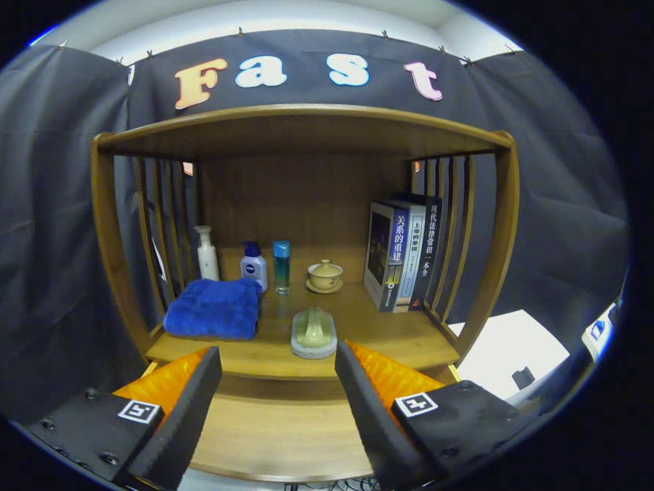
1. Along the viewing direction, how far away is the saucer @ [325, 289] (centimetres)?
58.5 centimetres.
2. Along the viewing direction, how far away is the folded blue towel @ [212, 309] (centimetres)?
38.5 centimetres.
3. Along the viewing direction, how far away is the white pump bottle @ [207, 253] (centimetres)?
53.5 centimetres.
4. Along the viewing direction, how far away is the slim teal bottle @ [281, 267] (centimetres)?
56.8 centimetres.
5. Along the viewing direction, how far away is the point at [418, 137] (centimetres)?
32.0 centimetres.
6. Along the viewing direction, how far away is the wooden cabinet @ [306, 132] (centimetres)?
32.9 centimetres.
